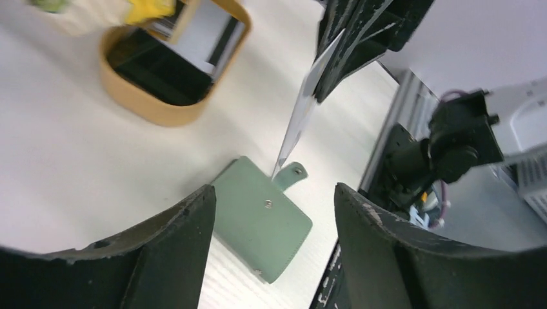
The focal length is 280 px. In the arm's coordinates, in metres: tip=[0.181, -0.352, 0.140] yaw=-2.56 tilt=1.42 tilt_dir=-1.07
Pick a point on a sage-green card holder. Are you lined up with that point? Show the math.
Sage-green card holder: pixel (262, 226)
Going straight down, the gripper lands at: (206, 240)
Offset right in the image ≈ 0.048 m
Offset up in the image ≈ 0.014 m
Image right, in the arm's axes = (cos(yaw), sin(yaw)) = (cos(-2.56), sin(-2.56)) = (-0.836, -0.549)
Image up, in the arm's axes = (-sin(yaw), cos(yaw)) = (0.549, -0.836)
Move = offset right * image right + offset up * image up = 0.048 * (-0.836, -0.549) + 0.014 * (0.549, -0.836) = (-0.032, -0.038) m
Target = tip + move = (0.181, -0.352) + (-0.032, -0.038) = (0.149, -0.390) m
Length of the move = sqrt((-0.032)^2 + (-0.038)^2) = 0.050 m
Lined up (within 0.02 m)? 0.050 >= 0.02, so no
